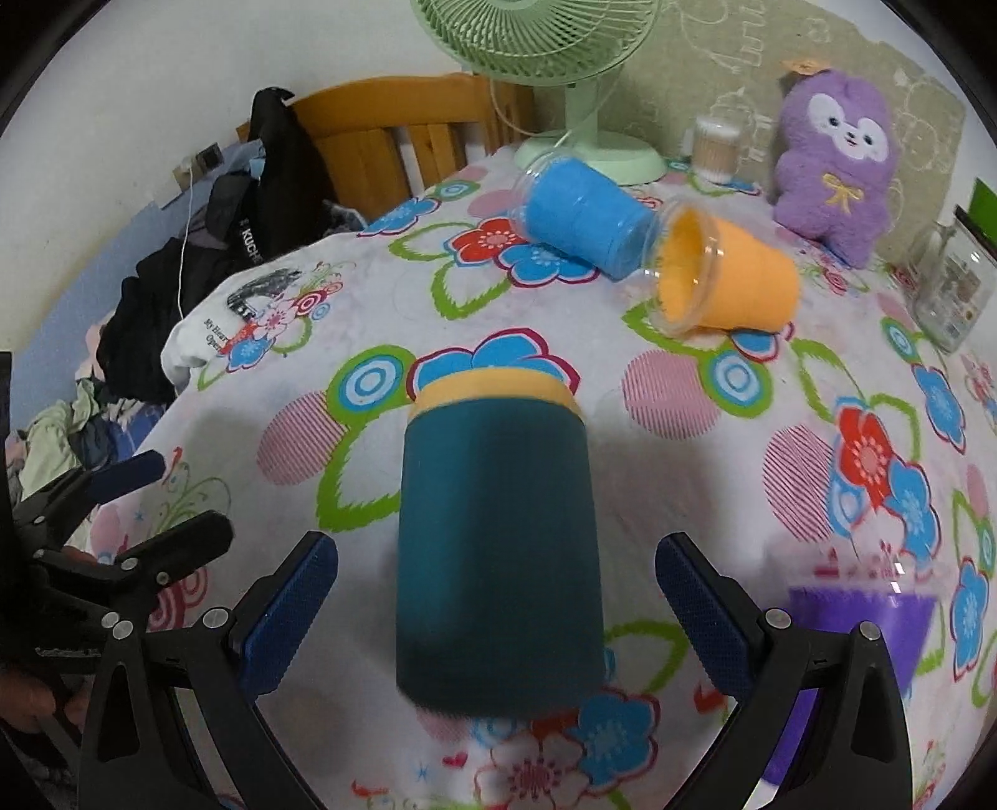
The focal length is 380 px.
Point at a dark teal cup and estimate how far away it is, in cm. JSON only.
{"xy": [496, 549], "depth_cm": 9.9}
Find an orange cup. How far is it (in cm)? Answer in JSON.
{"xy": [723, 281], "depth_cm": 15.0}
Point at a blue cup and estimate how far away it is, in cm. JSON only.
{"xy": [586, 215], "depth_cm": 20.1}
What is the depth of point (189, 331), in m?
0.37
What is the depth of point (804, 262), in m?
0.23
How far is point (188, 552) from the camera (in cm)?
10.1
